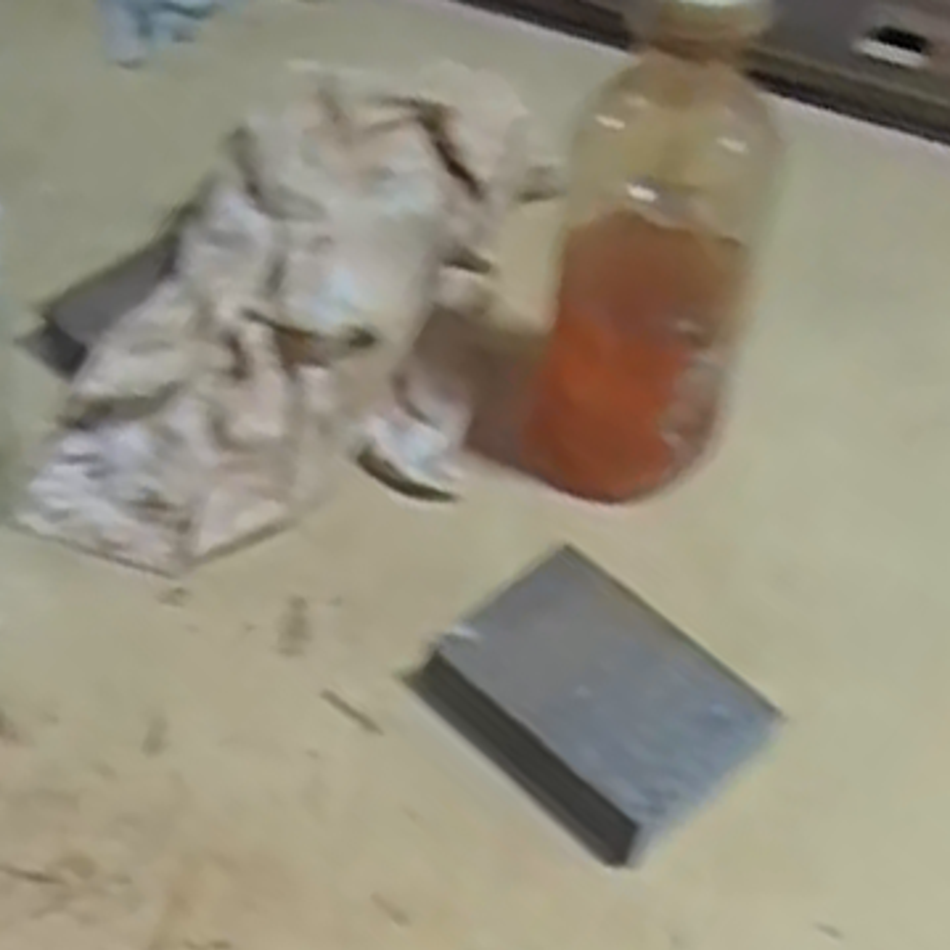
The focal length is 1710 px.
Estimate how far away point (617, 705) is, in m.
0.554
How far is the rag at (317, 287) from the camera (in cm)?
64.9
